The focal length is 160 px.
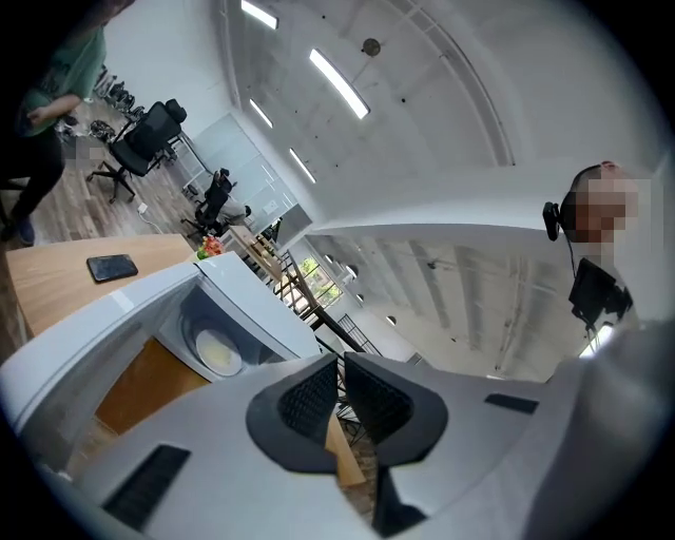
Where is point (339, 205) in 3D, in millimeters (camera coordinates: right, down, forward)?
(-5, -2410, 5362)

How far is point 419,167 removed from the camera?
2.27m

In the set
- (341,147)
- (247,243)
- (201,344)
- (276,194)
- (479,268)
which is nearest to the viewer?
(201,344)

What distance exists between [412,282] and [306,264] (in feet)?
13.83

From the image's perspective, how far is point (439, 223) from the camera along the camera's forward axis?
111.2cm

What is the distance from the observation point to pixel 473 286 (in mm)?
2966

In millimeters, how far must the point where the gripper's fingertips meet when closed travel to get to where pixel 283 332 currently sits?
344

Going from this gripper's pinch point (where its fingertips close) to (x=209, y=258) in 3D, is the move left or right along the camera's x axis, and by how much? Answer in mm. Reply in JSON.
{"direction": "left", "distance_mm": 310}

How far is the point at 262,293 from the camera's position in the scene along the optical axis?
0.48m

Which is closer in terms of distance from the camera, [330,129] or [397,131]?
[397,131]

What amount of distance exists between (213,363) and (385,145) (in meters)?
3.63

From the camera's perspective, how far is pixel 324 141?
3725 millimetres

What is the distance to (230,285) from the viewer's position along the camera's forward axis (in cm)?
32.7

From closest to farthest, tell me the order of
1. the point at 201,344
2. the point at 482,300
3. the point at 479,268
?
the point at 201,344
the point at 479,268
the point at 482,300

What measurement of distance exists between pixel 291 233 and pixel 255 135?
3615 mm

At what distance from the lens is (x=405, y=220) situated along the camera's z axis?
1.56 metres

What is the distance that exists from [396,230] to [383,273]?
15.597 feet

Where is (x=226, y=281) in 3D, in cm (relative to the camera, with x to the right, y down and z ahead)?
(-25.8, 1.8, 32.1)

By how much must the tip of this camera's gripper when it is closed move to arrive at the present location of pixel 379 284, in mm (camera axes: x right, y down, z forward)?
(1783, 436, 6913)

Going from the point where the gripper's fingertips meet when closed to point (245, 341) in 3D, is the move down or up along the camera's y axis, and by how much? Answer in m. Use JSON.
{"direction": "down", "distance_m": 0.192}

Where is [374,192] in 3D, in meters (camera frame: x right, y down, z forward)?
(0.891, -2.025, 3.685)

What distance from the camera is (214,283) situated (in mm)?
271

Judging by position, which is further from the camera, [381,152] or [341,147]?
[341,147]

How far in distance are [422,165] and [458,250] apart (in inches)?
71.13

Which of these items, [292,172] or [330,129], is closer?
[330,129]

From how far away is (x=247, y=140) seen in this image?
150.61 inches

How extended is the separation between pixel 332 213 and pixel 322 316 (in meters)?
4.96
